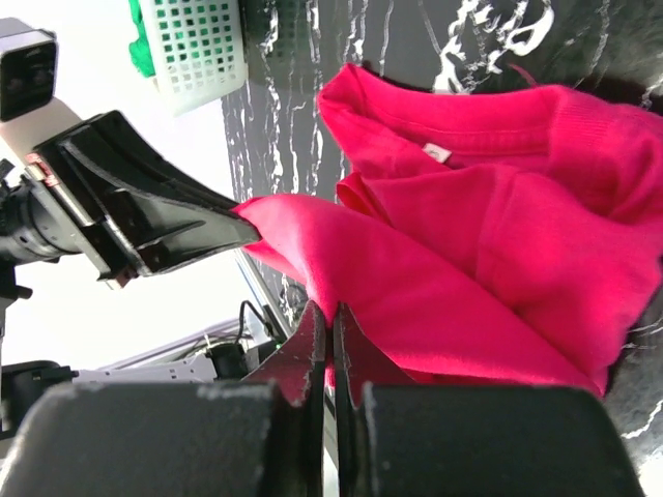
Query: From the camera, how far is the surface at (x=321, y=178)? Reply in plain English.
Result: 39.0 cm.
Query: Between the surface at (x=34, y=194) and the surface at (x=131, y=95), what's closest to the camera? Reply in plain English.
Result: Pretty sure it's the surface at (x=34, y=194).
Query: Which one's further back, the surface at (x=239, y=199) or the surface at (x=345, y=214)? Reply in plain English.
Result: My answer is the surface at (x=239, y=199).
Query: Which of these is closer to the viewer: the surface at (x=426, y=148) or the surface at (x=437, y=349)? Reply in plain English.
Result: Looks like the surface at (x=437, y=349).
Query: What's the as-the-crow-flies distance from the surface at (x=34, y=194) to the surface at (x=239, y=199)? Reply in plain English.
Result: My estimate is 50.4 cm.
